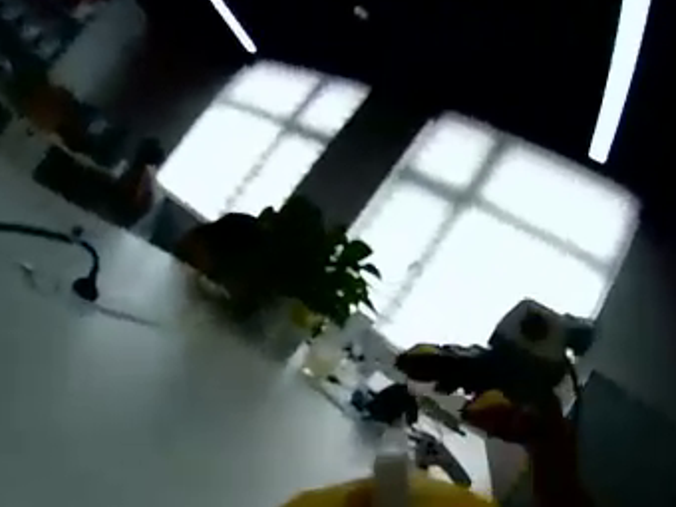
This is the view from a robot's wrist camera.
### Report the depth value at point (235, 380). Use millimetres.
563 mm.

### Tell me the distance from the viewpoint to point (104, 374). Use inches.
Point (104, 374) sits about 12.8 in away.

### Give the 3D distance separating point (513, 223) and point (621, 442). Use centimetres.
~158.0 cm

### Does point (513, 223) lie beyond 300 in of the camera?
Nope

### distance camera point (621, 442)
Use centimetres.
Roughly 170.7 cm.

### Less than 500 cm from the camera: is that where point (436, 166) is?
Yep

